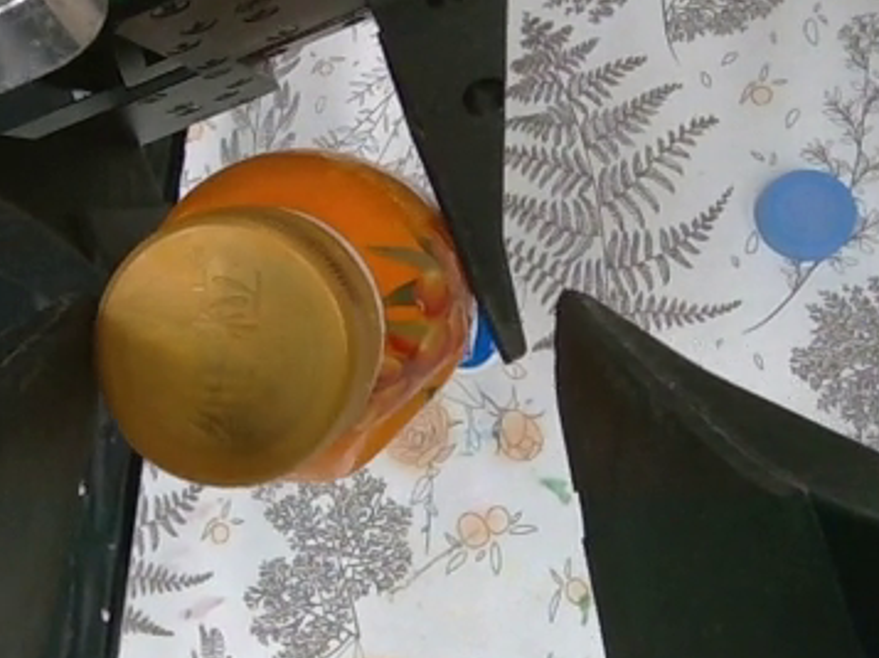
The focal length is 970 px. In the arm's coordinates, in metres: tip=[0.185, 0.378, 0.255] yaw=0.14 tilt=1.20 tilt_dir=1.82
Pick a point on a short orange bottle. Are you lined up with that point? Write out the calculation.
Short orange bottle: at (276, 331)
Spot straight below the gripper: (326, 317)
Error right in the image: about -0.002 m
Error up in the image: about -0.005 m
Image right, in the arm's axes = (cos(yaw), sin(yaw)) = (cos(0.14), sin(0.14)) = (0.990, 0.140)
Image up, in the arm's axes = (-sin(yaw), cos(yaw)) = (-0.140, 0.990)
Move = error right * image right + error up * image up = -0.002 * (0.990, 0.140) + (-0.005) * (-0.140, 0.990) = (-0.001, -0.005) m
New position = tip + move = (0.185, 0.378) + (-0.001, -0.005) = (0.184, 0.373) m
Distance to move = sqrt((-0.001)^2 + (-0.005)^2) = 0.005 m
Lined up (within 0.02 m)? 0.005 < 0.02, so yes
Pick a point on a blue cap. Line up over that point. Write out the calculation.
Blue cap: at (808, 213)
Spot straight below the gripper: (326, 317)
Error right in the image: about 0.117 m
Error up in the image: about 0.075 m
Image right, in the arm's axes = (cos(yaw), sin(yaw)) = (cos(0.14), sin(0.14)) = (0.990, 0.140)
Image up, in the arm's axes = (-sin(yaw), cos(yaw)) = (-0.140, 0.990)
Move = error right * image right + error up * image up = 0.117 * (0.990, 0.140) + 0.075 * (-0.140, 0.990) = (0.105, 0.091) m
New position = tip + move = (0.185, 0.378) + (0.105, 0.091) = (0.290, 0.469) m
Distance to move = sqrt(0.105^2 + 0.091^2) = 0.139 m
Already lined up (within 0.02 m)? 0.139 >= 0.02, so no
